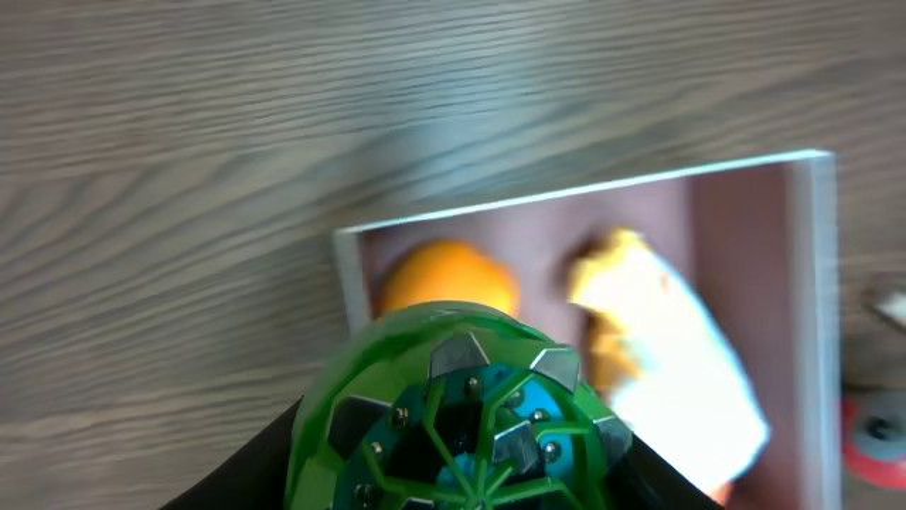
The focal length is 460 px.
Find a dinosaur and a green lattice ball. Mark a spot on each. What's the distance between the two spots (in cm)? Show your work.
Dinosaur: at (446, 276), depth ~ 20.5 cm
Green lattice ball: at (453, 411), depth ~ 6.7 cm
Difference across the image ~ 1.4 cm
Depth difference = 20.5 - 6.7 = 13.8 cm
Straight-line distance = sqrt(difference across the image**2 + depth difference**2) = sqrt(1.4**2 + 13.8**2) = 13.9 cm
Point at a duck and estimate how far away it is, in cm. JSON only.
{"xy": [666, 353], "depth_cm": 22.1}
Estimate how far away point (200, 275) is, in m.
0.248
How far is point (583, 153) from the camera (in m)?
0.261
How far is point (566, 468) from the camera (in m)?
0.070
